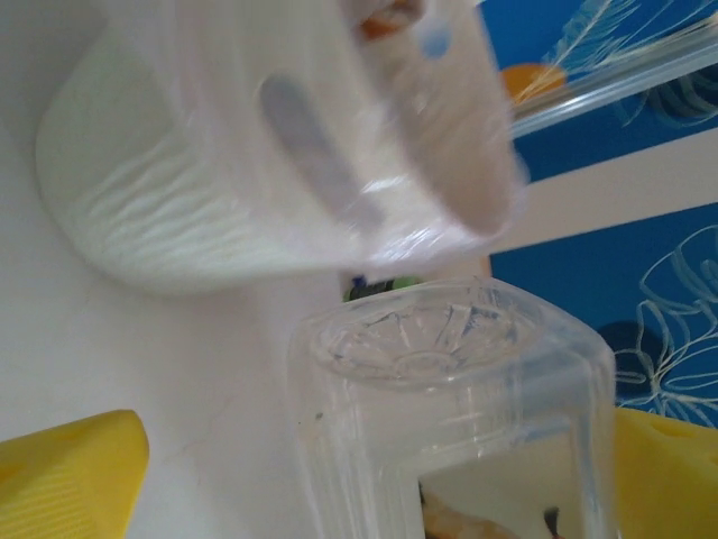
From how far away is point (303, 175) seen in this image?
0.676 ft

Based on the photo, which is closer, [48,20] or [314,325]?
[48,20]

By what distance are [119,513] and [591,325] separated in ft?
2.396

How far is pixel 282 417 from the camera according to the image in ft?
1.614

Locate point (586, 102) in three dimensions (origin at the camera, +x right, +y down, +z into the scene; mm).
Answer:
(382, -280, 737)

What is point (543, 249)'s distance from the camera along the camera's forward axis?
752 mm

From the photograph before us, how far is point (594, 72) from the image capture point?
715mm

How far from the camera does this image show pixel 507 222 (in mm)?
292

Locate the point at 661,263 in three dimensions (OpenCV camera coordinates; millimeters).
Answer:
(449, -8, 650)

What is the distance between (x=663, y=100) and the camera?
26.95 inches

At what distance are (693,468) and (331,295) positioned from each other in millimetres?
553

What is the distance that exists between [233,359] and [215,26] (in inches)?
13.43

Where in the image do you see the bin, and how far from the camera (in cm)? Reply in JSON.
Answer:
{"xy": [202, 202], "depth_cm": 25.1}

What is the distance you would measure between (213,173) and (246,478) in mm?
335

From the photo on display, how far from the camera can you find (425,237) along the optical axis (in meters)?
0.227

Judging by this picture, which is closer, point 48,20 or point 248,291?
point 48,20

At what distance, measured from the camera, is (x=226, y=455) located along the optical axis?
0.423m

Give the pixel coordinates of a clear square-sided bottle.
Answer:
(449, 404)

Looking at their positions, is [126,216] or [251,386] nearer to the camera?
[126,216]
